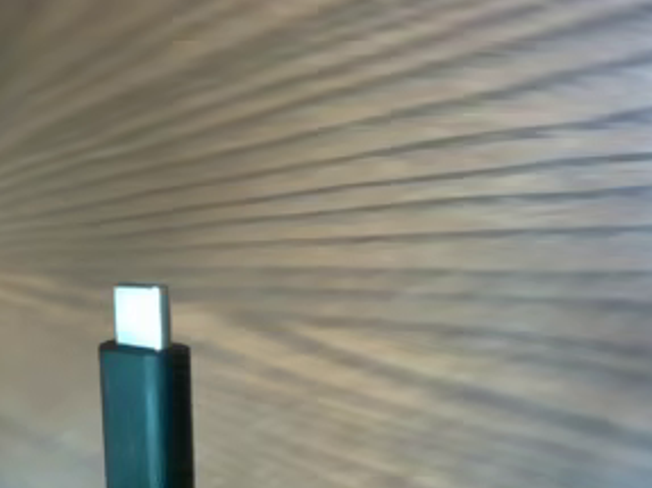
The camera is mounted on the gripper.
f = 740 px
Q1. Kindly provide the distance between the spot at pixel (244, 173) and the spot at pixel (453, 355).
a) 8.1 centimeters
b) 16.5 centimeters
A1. a

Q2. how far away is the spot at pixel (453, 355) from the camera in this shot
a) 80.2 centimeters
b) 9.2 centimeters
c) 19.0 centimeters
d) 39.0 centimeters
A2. c

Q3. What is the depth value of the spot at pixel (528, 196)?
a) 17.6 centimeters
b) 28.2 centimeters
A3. a

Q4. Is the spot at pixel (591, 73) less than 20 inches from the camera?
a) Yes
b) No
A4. a

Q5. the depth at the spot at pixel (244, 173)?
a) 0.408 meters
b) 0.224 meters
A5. b

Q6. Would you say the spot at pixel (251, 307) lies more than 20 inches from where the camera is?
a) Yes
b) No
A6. b

